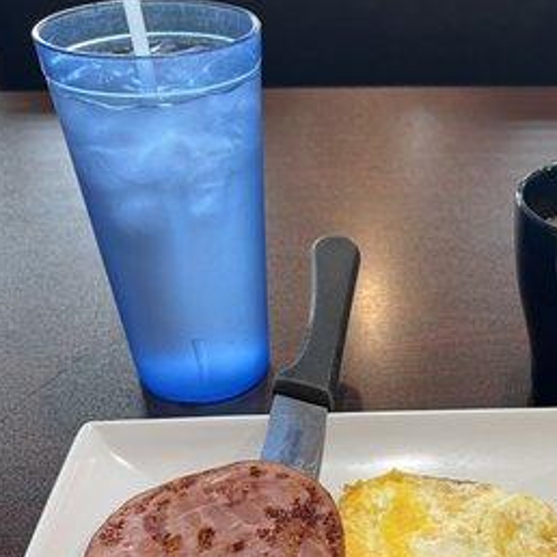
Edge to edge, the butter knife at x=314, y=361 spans 18 mm.
